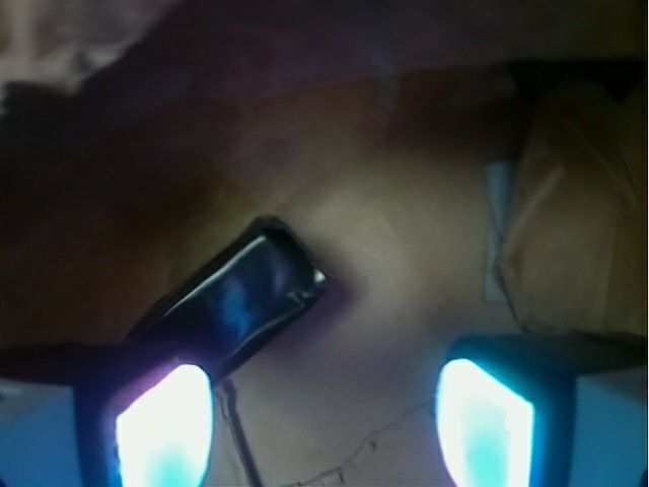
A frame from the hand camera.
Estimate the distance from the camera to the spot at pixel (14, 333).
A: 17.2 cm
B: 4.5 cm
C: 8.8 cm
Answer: C
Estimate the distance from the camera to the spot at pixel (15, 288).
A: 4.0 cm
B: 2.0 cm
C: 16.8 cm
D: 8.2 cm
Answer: D
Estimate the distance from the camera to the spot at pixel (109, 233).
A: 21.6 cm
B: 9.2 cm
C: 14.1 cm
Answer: B
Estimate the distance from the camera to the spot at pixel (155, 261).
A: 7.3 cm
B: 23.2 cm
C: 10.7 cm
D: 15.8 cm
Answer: C
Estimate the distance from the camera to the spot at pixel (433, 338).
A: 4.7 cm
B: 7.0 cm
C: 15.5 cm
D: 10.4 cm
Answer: D
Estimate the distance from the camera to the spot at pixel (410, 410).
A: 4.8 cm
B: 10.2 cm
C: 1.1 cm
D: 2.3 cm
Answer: B
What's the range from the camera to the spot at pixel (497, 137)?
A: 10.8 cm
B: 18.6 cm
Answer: A
